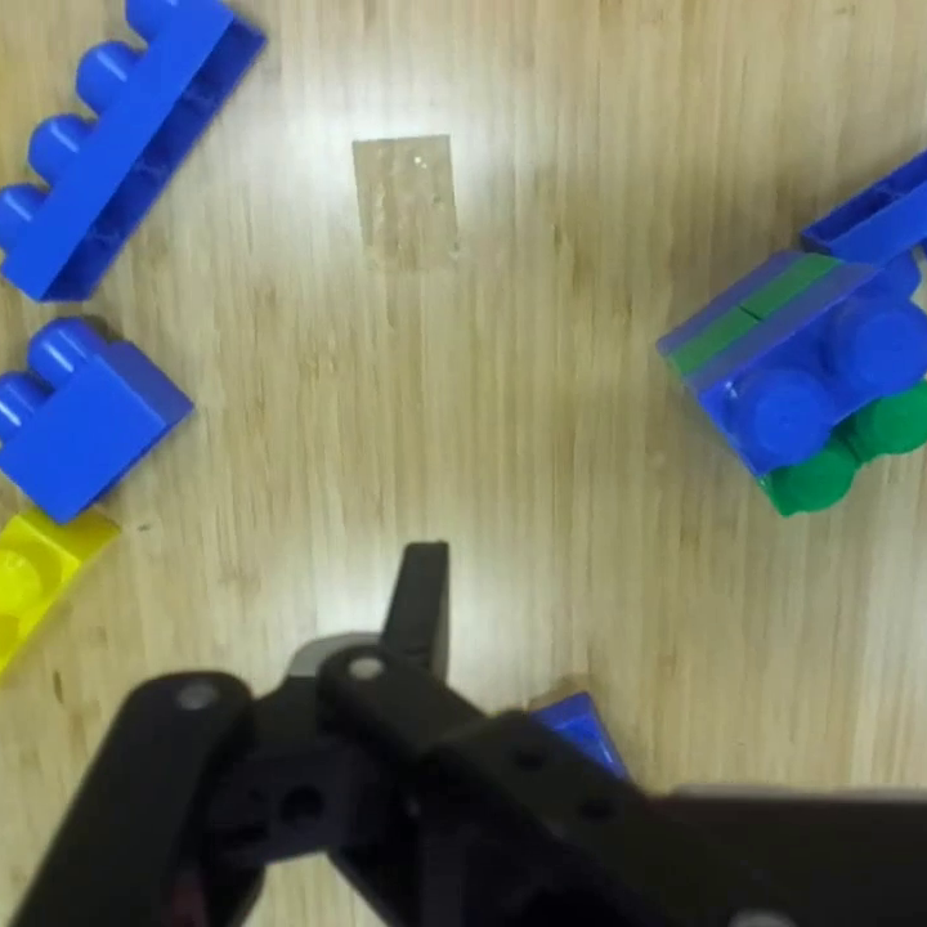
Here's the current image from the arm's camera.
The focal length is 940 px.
est. distance the small blue brick at column 81, row 413 to the yellow brick at column 23, row 574:
6.4cm.
the small blue brick at column 81, row 413_width:
6.9cm.
